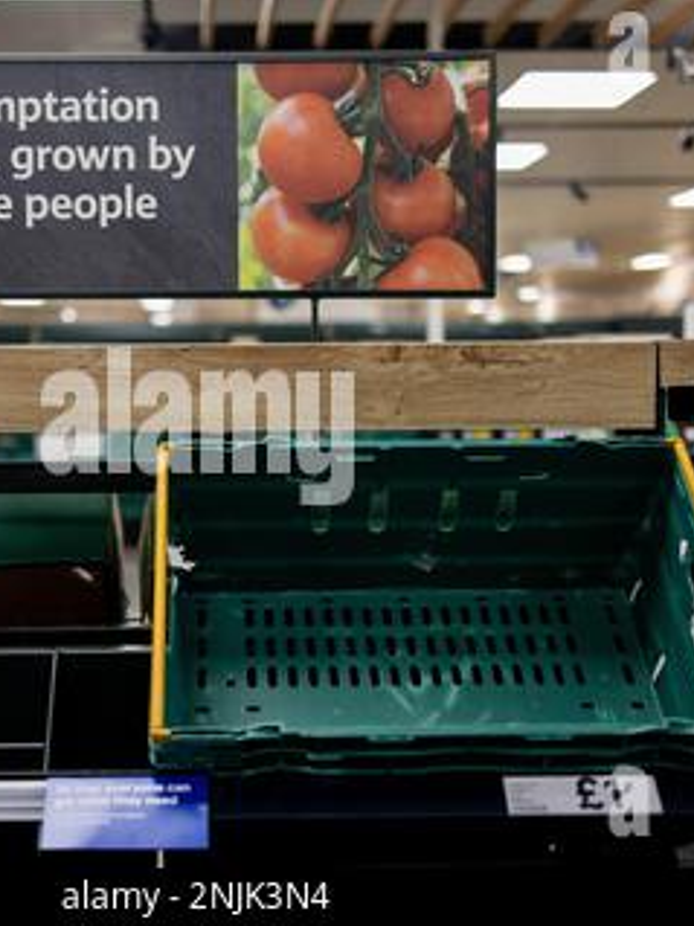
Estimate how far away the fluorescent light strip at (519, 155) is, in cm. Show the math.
Opposite edges: (496, 155), (547, 154)
True size ≈ 38.4 cm
Size in pixels = √((547 - 496)² + (155 - 154)²) = 51 px
Focal length ≈ 1200 px
Depth = focal length · true size / size in pixels = 1200 · 38.4 / 51 = 903.5 cm
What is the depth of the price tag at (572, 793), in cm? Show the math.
Opposite edges: (504, 795), (659, 795)
True size ≈ 14.2 cm
Size in pixels = 659 - 504 = 155 px
Depth = focal length · true size / size in pixels = 1200 · 14.2 / 155 = 109.9 cm
